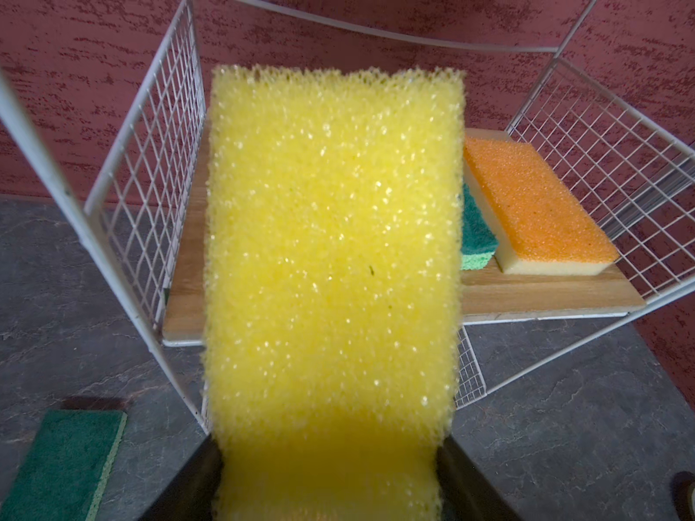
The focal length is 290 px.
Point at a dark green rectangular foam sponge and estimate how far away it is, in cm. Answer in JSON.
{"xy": [57, 491], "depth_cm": 26.0}
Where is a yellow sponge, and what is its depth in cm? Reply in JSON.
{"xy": [335, 210], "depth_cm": 7.6}
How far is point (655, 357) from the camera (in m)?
0.495
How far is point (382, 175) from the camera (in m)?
0.076
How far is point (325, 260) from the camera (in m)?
0.075
